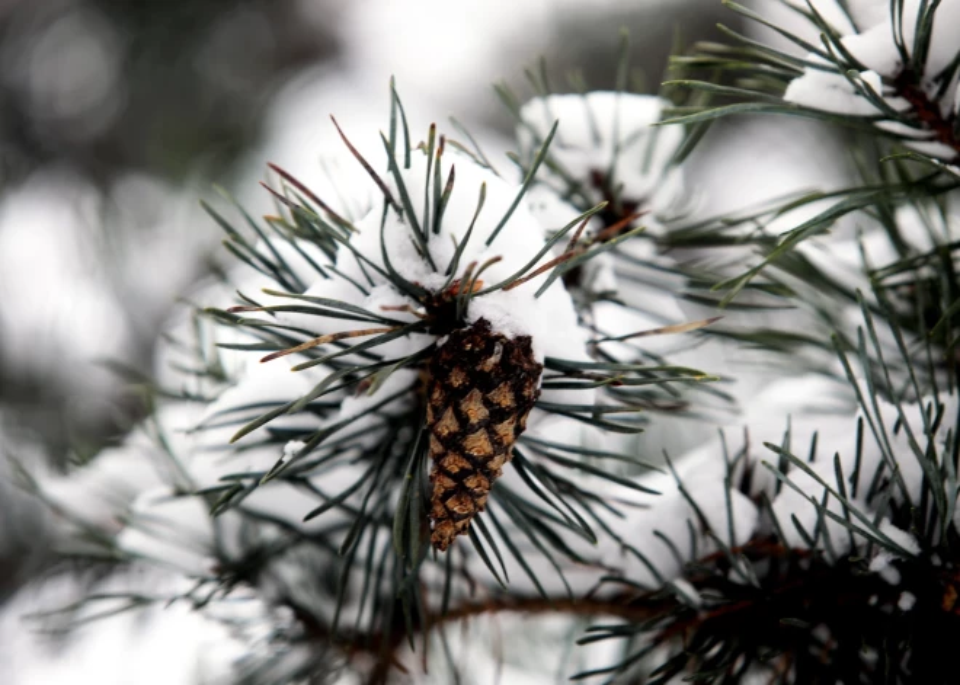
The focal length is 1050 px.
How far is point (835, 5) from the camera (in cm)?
26.1
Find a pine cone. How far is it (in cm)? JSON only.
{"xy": [476, 421], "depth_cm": 21.7}
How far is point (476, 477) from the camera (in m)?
0.217
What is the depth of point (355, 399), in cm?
24.0
